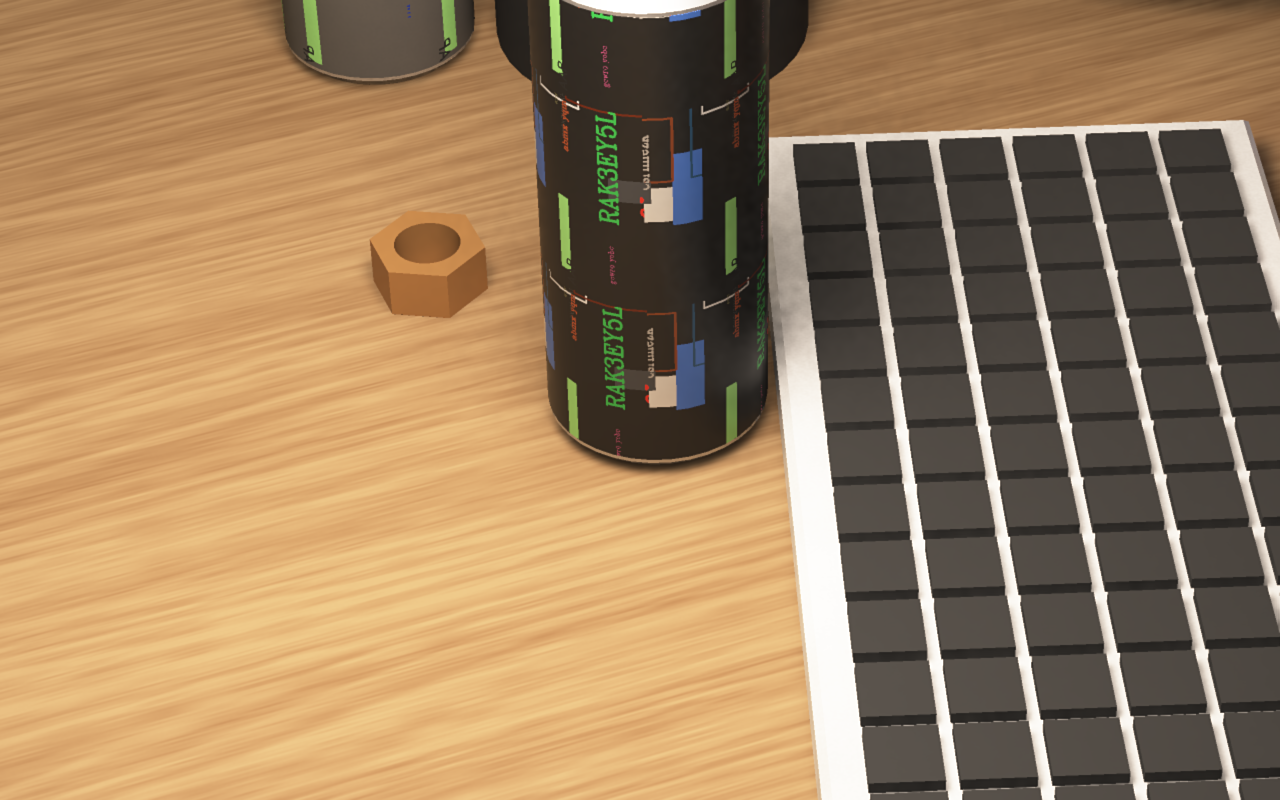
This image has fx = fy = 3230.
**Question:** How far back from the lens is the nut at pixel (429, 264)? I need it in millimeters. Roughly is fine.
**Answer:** 806

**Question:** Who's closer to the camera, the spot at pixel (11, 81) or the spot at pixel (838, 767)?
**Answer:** spot at pixel (838, 767)

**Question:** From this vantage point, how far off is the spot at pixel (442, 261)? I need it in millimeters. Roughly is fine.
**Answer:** 807

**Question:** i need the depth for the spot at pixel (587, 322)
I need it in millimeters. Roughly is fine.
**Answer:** 740

